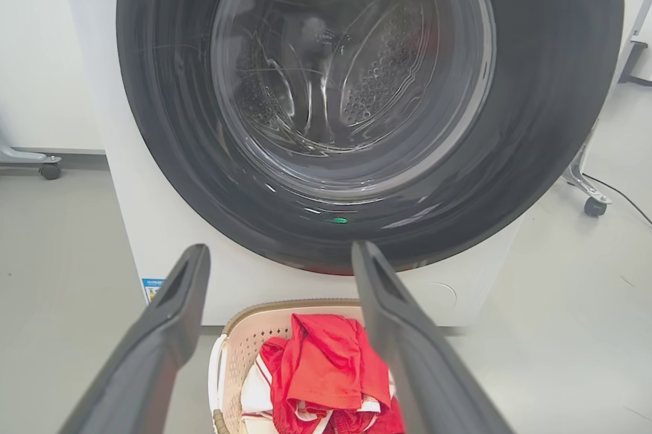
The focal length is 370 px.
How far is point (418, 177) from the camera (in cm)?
42.3
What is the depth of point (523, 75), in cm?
34.2
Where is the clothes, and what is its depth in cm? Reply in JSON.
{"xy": [327, 368], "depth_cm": 42.1}
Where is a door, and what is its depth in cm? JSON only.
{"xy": [171, 114], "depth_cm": 38.8}
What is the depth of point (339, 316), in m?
0.477
